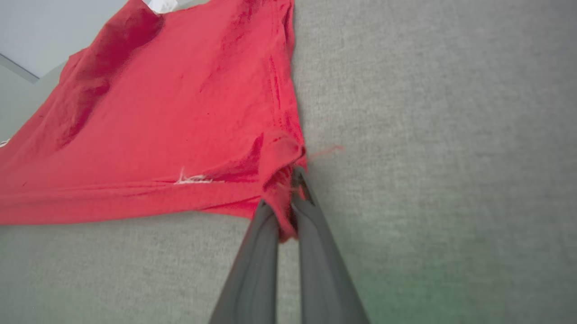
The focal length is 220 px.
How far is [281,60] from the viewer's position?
0.518ft

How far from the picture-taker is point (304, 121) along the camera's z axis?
5.30 inches

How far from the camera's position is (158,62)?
21.8 centimetres

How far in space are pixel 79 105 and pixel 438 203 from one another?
12.46 inches

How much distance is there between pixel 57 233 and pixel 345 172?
8.85 inches

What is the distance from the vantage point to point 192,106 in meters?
0.17

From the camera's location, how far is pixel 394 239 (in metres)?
0.10

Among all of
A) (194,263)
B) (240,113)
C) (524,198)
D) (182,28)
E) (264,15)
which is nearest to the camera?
(524,198)

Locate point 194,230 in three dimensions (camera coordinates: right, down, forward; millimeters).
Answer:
(-56, 42, 129)

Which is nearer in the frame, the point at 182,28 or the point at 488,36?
the point at 488,36

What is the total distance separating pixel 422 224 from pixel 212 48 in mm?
201

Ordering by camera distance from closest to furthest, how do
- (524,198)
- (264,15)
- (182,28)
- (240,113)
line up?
(524,198), (240,113), (264,15), (182,28)

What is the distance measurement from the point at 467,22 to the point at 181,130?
0.674 ft

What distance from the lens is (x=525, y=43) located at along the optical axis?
116 millimetres

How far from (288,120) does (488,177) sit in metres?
0.10

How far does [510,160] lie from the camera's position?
95 mm

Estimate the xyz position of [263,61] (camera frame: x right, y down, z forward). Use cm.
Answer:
(-1.8, -7.2, 16.3)

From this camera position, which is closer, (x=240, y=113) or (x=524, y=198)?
(x=524, y=198)

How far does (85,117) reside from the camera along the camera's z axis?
22.2 centimetres

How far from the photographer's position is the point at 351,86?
136 mm

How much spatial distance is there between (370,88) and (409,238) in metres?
0.08

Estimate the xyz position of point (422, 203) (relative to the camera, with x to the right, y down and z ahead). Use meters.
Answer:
(0.061, 0.020, 0.100)
